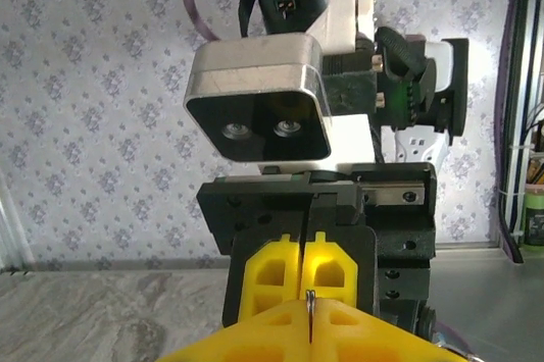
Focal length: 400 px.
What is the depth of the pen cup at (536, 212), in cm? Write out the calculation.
Real size ~ 12.5 cm
Opposite edges: (532, 251), (540, 184)
Size in the image = sqrt((540 - 532)**2 + (251 - 184)**2) = 67 px
Distance from the camera = focal length * real size / size in the image = 400 * 12.5 / 67 = 74.6 cm
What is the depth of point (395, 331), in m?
0.074
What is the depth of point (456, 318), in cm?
59.8
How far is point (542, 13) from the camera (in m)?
0.606
